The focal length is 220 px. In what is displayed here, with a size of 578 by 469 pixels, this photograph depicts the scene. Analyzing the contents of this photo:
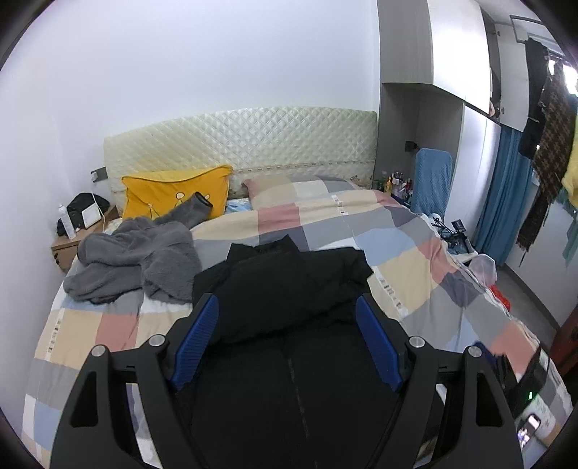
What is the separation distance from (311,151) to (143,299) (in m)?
1.14

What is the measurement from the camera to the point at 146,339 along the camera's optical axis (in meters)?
0.47

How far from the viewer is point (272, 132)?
114.4 centimetres

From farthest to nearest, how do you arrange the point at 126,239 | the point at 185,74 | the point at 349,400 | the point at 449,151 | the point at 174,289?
1. the point at 449,151
2. the point at 185,74
3. the point at 126,239
4. the point at 174,289
5. the point at 349,400

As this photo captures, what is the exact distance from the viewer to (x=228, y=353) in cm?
42.4

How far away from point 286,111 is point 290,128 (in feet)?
0.36

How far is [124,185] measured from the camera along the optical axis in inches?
40.36

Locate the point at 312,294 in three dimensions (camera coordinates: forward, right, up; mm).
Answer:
(465, 56, -123)

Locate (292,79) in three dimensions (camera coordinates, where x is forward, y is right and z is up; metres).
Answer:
(1.071, 0.037, 0.928)

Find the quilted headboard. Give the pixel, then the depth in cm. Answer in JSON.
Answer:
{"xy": [246, 141], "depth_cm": 113.9}

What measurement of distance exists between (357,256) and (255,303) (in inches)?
11.43

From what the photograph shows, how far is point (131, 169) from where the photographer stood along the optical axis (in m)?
1.01

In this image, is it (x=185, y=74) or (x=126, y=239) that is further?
(x=185, y=74)

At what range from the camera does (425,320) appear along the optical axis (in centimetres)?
49.2

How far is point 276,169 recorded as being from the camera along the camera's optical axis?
4.108ft

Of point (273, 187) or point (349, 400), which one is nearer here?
point (349, 400)

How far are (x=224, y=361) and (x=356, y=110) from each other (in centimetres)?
142.0

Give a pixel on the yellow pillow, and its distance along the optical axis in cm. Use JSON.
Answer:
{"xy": [173, 191], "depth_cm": 103.2}

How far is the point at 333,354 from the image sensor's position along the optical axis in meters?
0.41
